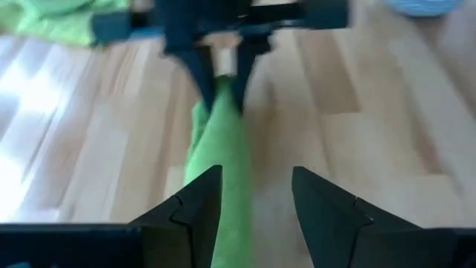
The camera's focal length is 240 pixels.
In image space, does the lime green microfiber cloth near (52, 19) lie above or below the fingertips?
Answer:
above
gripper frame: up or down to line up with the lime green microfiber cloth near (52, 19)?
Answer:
up
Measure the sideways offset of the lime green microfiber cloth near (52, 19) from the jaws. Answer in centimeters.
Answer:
24.6 centimeters to the left
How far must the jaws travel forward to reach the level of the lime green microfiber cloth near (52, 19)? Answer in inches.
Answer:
9.2 inches
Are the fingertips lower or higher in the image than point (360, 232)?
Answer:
higher
